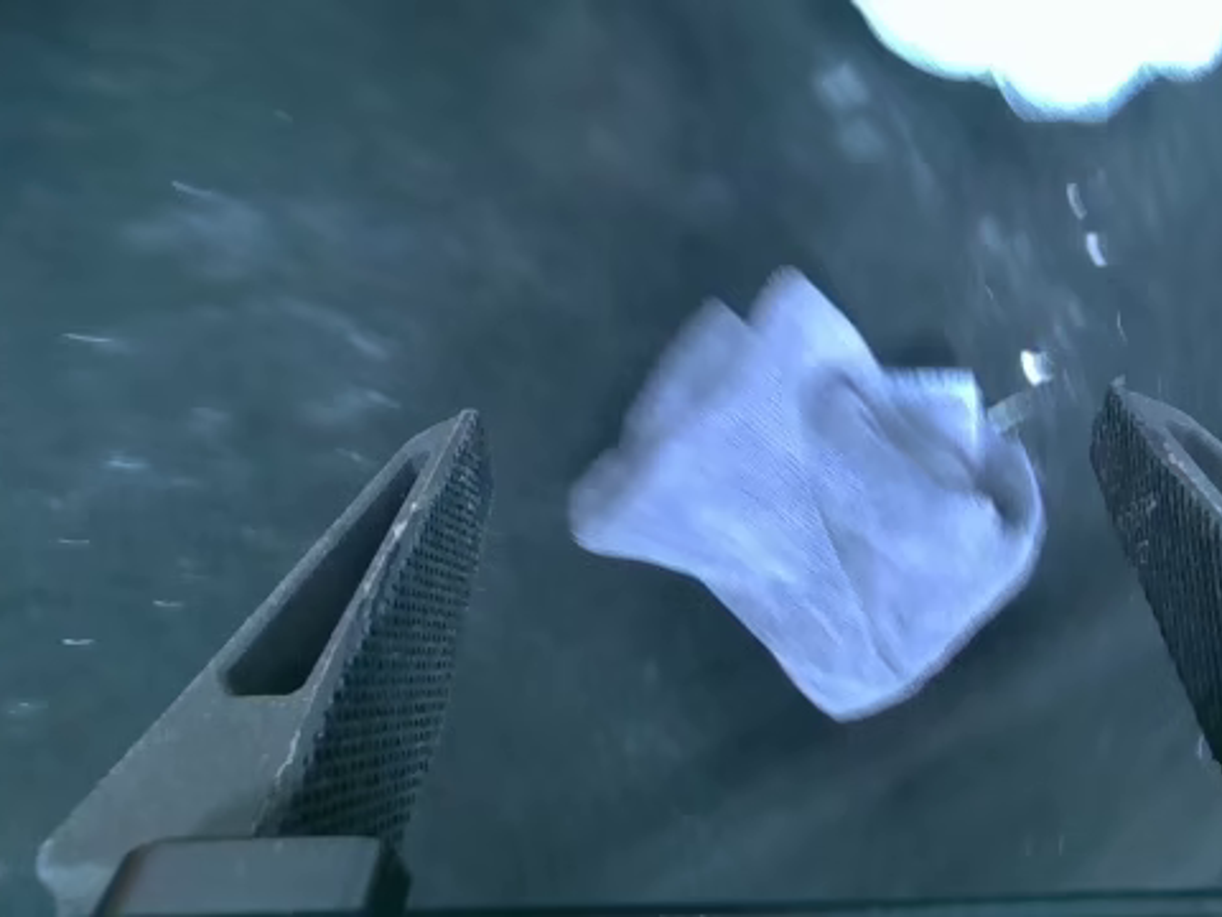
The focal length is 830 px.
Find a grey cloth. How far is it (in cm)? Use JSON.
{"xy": [810, 480], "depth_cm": 20.5}
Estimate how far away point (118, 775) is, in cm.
6.6
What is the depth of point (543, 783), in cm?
24.6
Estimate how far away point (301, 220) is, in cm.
20.5
